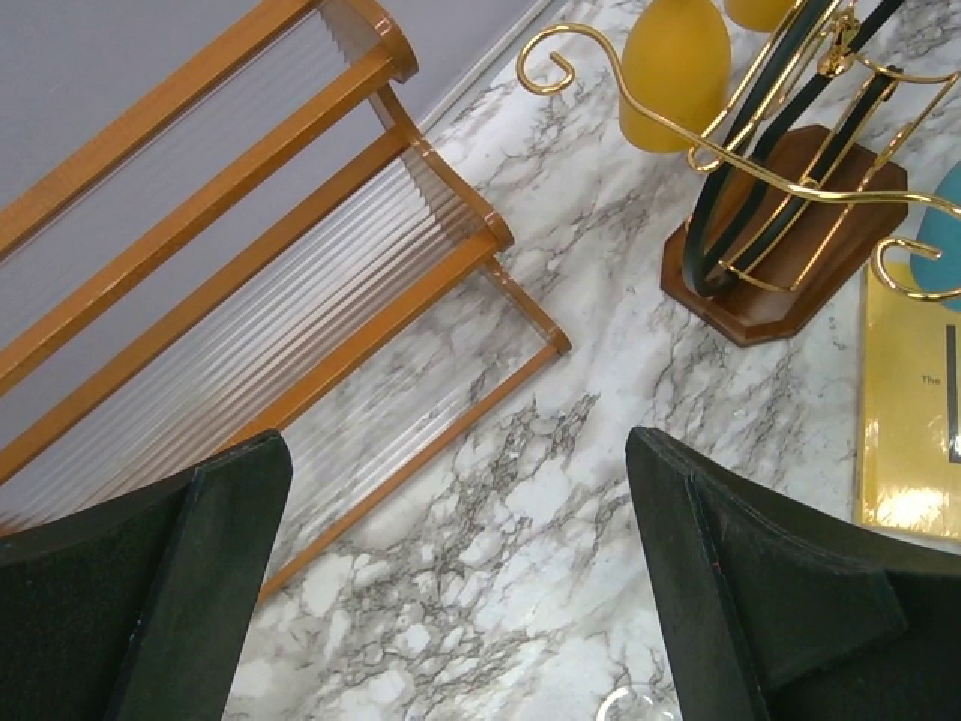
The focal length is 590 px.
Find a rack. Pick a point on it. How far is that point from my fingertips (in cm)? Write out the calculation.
Where the fingertips would meet: pixel (457, 441), depth ≈ 14.9 cm
Rack: pixel (286, 304), depth ≈ 62.3 cm
Forward = object depth - fingertip depth = 62.3 - 14.9 = 47.4 cm
Right of the fingertips ≈ -20.5 cm
Down from the fingertips ≈ -8.7 cm
Distance = sqrt(forward^2 + right^2 + down^2) = sqrt(47.4^2 + (-20.5)^2 + (-8.7)^2) = 52.4 cm
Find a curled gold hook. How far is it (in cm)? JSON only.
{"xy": [565, 29], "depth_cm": 32.4}
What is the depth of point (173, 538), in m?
0.093
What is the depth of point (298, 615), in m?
0.518
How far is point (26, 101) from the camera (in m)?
0.406
